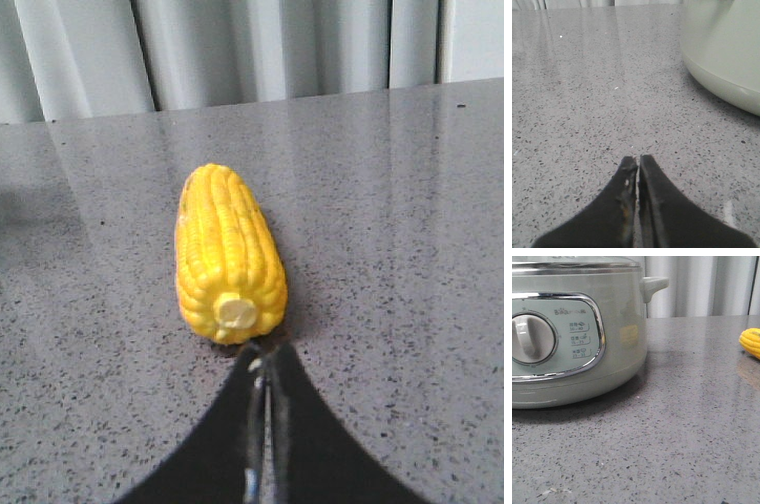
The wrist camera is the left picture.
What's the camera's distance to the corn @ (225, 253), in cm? Approx. 22.4cm
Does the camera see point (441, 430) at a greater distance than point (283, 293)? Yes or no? No
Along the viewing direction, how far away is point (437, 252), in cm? Approx. 29.0cm
